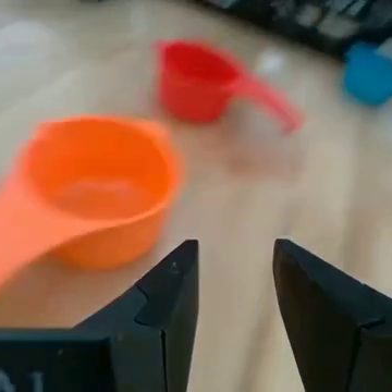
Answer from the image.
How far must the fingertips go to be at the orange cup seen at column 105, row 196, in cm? About 14.4 cm.
